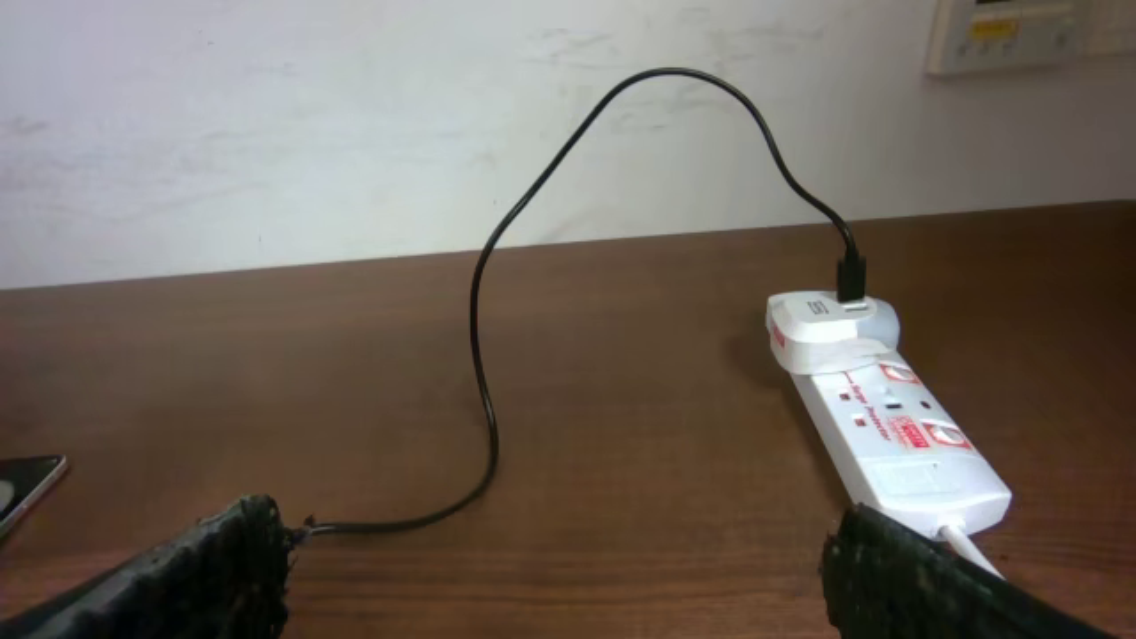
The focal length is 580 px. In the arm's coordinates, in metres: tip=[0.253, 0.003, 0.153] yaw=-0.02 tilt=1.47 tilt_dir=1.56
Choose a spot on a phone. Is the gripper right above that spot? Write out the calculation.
Phone: pixel (29, 473)
Going straight down, the gripper lands: below the picture
Error right in the picture ≈ -0.368 m
Error up in the picture ≈ 0.203 m
Picture right, in the arm's axes = (cos(yaw), sin(yaw)) = (cos(-0.02), sin(-0.02)) = (1.000, -0.020)
Picture up, in the arm's axes = (-sin(yaw), cos(yaw)) = (0.020, 1.000)
Move = error right * picture right + error up * picture up = -0.368 * (1.000, -0.020) + 0.203 * (0.020, 1.000) = (-0.364, 0.210) m
Target = tip + move = (0.253, 0.003) + (-0.364, 0.210) = (-0.111, 0.213) m
Length of the move = sqrt((-0.364)^2 + 0.210^2) = 0.420 m
Lined up (within 0.02 m)? 0.420 >= 0.02, so no
